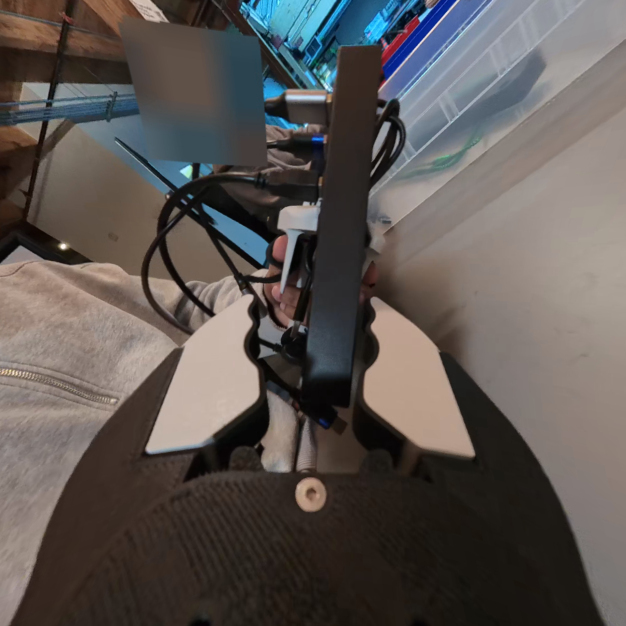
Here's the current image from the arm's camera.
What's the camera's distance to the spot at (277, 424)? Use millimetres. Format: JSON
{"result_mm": 306}
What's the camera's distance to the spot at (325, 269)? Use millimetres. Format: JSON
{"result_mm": 114}
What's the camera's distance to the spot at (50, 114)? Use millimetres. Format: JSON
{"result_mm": 2747}
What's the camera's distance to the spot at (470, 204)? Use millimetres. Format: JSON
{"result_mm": 245}
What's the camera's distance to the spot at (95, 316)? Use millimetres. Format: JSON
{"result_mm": 321}
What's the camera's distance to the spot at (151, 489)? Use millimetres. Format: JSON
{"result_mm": 54}
